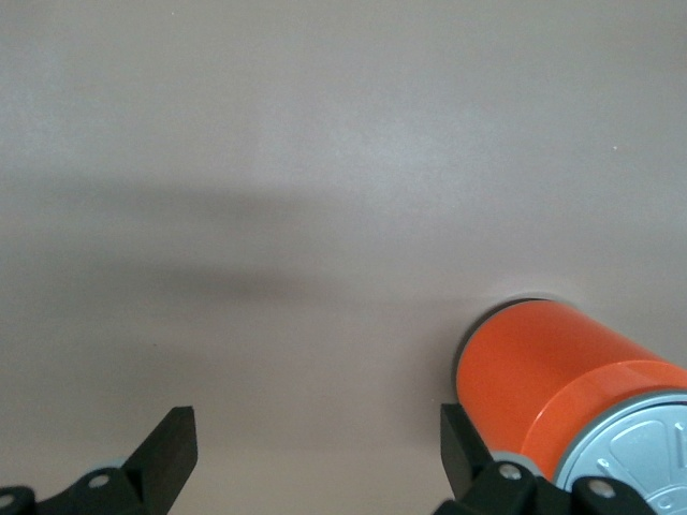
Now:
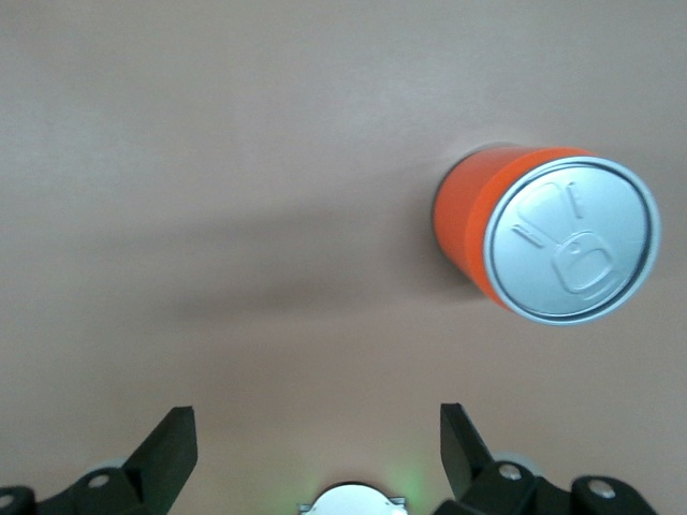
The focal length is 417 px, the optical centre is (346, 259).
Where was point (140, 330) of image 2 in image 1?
[55, 425]
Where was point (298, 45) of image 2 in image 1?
[348, 132]
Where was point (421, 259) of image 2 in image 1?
[430, 404]
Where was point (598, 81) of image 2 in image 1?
[665, 252]
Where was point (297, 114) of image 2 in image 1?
[326, 210]
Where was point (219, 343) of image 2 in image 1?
hidden
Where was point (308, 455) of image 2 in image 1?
out of view
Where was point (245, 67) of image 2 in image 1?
[276, 140]
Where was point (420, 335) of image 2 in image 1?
[407, 489]
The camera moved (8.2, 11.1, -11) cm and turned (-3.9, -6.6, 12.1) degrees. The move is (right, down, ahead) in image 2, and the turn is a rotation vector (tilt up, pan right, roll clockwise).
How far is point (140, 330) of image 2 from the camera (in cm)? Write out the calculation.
Same point in image 1: (55, 425)
Lens distortion: small
Corrected for the turn = (55, 425) rotated by (3.9, 6.6, -12.1) degrees = (161, 431)
Parallax in y = 431 - 330 = 101 px
Pixels from centre = 431 - 259 = 172 px
Depth = (focal length · move down - pixels from centre · move ahead) / parallax = (417 · 11.1 - 172 · (-11)) / 101 = (4628.7 - (-1892)) / 101 = 6520.7 / 101 = 64.6 cm
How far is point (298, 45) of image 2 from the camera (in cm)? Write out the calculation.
Same point in image 1: (348, 132)
Lens distortion: small
Corrected for the turn = (348, 132) rotated by (3.9, 6.6, -12.1) degrees = (366, 97)
Parallax in x = 366 - 298 = 68 px
Pixels from centre = 366 - 346 = 20 px
Depth = (focal length · move right - pixels from centre · move ahead) / parallax = (417 · 8.2 - 20 · (-11)) / 68 = (3419.4 - (-220)) / 68 = 3639.4 / 68 = 53.5 cm
